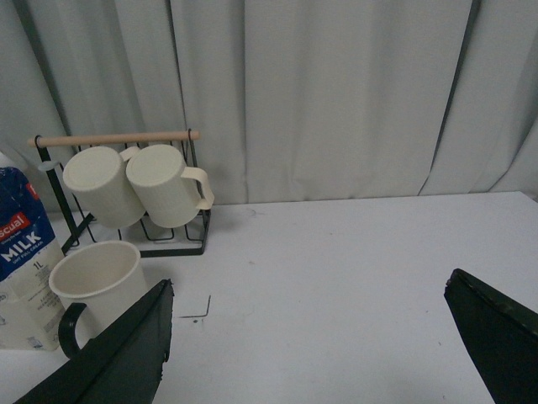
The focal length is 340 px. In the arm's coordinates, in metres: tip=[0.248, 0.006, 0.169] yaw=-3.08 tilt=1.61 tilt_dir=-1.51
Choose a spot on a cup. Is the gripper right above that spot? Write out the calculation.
Cup: at (160, 176)
Spot straight below the gripper: below the picture
Offset right in the picture ≈ -0.151 m
Offset up in the picture ≈ 0.314 m
Picture right, in the arm's axes = (cos(yaw), sin(yaw)) = (cos(-3.08), sin(-3.08)) = (-0.998, -0.062)
Picture up, in the arm's axes = (-sin(yaw), cos(yaw)) = (0.062, -0.998)
Move = offset right × picture right + offset up × picture up = -0.151 × (-0.998, -0.062) + 0.314 × (0.062, -0.998) = (0.170, -0.304) m
New position = tip + move = (0.248, 0.006) + (0.170, -0.304) = (0.418, -0.298) m
Distance to move = √(0.170² + (-0.304)²) = 0.348 m
Lined up (within 0.02 m)? 0.348 ≥ 0.02, so no
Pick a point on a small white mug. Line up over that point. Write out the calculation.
Small white mug: at (102, 275)
Spot straight below the gripper: below the picture
Offset right in the picture ≈ -0.226 m
Offset up in the picture ≈ 0.251 m
Picture right, in the arm's axes = (cos(yaw), sin(yaw)) = (cos(-3.08), sin(-3.08)) = (-0.998, -0.062)
Picture up, in the arm's axes = (-sin(yaw), cos(yaw)) = (0.062, -0.998)
Move = offset right × picture right + offset up × picture up = -0.226 × (-0.998, -0.062) + 0.251 × (0.062, -0.998) = (0.241, -0.236) m
New position = tip + move = (0.248, 0.006) + (0.241, -0.236) = (0.489, -0.230) m
Distance to move = √(0.241² + (-0.236)²) = 0.337 m
Lined up before moving (within 0.02 m)? 0.337 ≥ 0.02, so no
